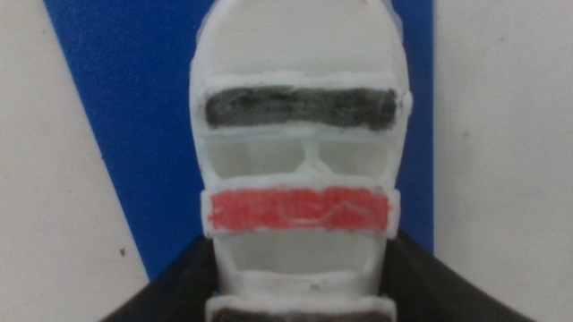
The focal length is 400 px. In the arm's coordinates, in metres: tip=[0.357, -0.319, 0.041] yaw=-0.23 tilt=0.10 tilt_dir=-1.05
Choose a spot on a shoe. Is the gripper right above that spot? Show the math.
Shoe: pixel (300, 161)
Where the gripper would land: (294, 204)
Error right in the picture ≈ -0.002 m
Error up in the picture ≈ 0.038 m
Picture right, in the arm's axes = (cos(yaw), sin(yaw)) = (cos(-0.23), sin(-0.23)) = (0.974, -0.228)
Picture up, in the arm's axes = (-sin(yaw), cos(yaw)) = (0.228, 0.974)
Move = error right × picture right + error up × picture up = -0.002 × (0.974, -0.228) + 0.038 × (0.228, 0.974) = (0.007, 0.037) m
Target = tip + move = (0.357, -0.319) + (0.007, 0.037) = (0.364, -0.282) m
Length of the move = √(0.007² + 0.037²) = 0.038 m
Lined up (within 0.02 m)? 0.038 ≥ 0.02, so no
